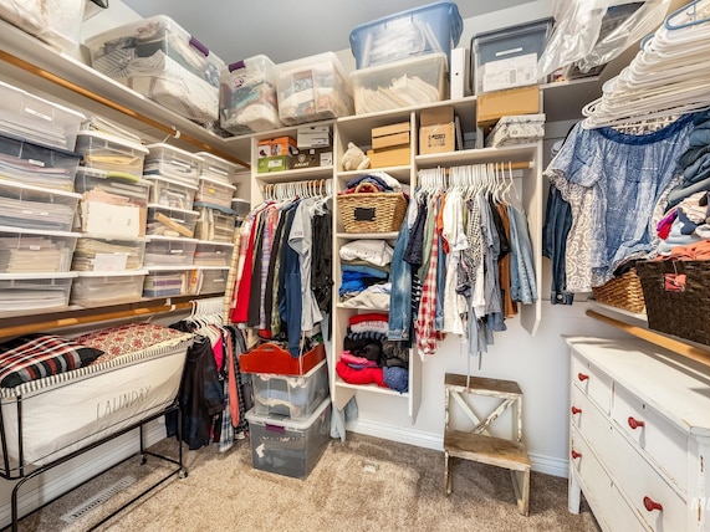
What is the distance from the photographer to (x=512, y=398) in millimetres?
1688

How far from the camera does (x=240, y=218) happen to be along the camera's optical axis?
226 centimetres

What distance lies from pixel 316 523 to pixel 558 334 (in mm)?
1605

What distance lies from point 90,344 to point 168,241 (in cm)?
62

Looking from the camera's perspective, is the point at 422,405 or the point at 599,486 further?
the point at 422,405

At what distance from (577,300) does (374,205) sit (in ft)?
4.10

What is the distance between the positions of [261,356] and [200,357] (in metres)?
0.39

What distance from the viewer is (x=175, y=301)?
1.93 meters

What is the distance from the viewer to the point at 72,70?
1397 millimetres

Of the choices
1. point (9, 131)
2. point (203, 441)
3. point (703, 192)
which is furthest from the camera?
point (203, 441)

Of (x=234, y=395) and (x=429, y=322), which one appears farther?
(x=234, y=395)

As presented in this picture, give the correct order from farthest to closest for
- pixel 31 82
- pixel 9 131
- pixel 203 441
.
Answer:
1. pixel 203 441
2. pixel 31 82
3. pixel 9 131

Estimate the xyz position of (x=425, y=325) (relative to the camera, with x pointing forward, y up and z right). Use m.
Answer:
(1.46, -0.28, 0.34)

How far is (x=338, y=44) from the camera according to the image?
2.14 metres

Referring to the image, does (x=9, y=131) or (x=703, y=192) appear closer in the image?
(x=703, y=192)

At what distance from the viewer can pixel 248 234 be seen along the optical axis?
1.77 m

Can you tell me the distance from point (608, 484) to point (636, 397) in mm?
419

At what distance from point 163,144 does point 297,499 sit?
199 centimetres

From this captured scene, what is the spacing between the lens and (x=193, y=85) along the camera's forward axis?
1707 mm

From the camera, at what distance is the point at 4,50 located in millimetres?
1258

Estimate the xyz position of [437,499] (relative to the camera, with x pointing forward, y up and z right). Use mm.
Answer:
(1559, -1186, 418)

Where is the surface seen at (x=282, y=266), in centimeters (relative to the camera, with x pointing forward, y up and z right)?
(167, 0, -39)

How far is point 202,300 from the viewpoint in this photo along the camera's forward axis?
2.04 metres
